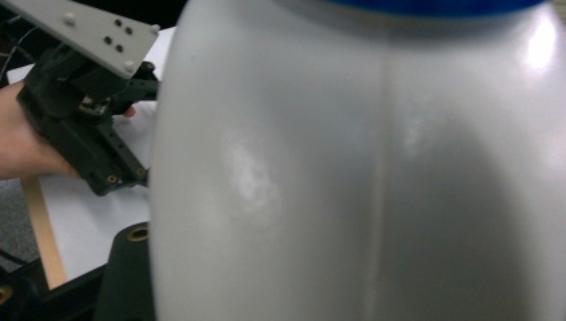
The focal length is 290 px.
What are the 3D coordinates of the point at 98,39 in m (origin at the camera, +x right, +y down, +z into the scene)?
(-0.112, -0.074, 0.175)

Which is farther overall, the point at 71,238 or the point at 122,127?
the point at 122,127

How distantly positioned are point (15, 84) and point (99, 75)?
0.08m

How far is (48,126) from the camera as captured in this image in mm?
196

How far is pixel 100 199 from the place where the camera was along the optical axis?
9.99 inches

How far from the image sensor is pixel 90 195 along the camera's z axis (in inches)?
10.05

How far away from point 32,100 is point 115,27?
0.267 ft

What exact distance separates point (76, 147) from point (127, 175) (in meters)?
0.04

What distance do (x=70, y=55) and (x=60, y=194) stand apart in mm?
135

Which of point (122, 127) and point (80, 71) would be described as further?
point (122, 127)

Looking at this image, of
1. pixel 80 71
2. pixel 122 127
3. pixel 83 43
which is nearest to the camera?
pixel 83 43

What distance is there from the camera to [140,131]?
0.30 metres

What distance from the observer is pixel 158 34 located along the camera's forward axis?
0.682ft

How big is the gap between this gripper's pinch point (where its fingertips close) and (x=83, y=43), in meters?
0.16

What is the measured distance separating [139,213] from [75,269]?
0.06 meters

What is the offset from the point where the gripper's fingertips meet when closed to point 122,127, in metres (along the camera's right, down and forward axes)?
(-0.177, -0.043, 0.191)

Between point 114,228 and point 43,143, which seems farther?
point 114,228

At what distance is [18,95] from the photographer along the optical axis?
198 mm

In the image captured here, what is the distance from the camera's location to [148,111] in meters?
0.32

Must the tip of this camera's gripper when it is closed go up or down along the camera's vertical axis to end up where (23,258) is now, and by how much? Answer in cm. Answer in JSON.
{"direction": "down", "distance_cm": 28.8}

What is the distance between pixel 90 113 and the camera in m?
0.21

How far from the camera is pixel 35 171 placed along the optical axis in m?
0.22

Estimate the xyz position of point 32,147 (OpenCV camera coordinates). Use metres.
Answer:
(-0.181, -0.010, 0.208)

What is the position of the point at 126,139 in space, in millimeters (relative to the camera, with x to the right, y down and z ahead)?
(-159, -22, 295)

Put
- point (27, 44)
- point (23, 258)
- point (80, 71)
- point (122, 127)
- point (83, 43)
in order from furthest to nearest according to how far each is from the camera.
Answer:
point (23, 258) > point (122, 127) > point (27, 44) > point (80, 71) > point (83, 43)

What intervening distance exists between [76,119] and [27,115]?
0.100 feet
